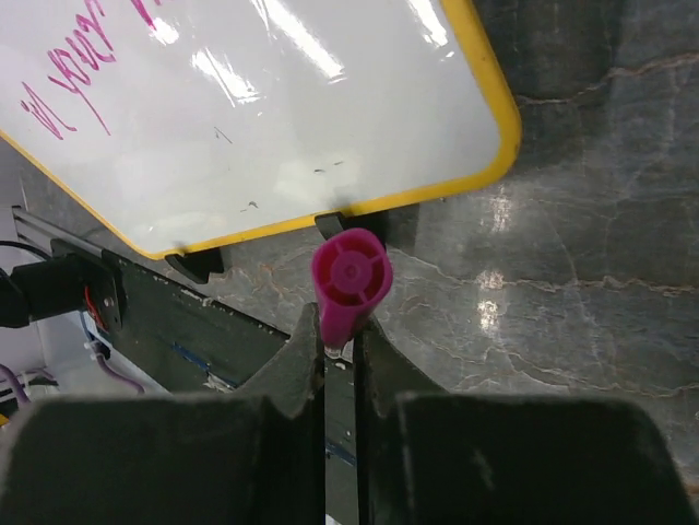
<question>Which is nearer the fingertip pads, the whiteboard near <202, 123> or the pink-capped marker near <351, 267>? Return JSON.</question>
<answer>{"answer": "pink-capped marker"}</answer>
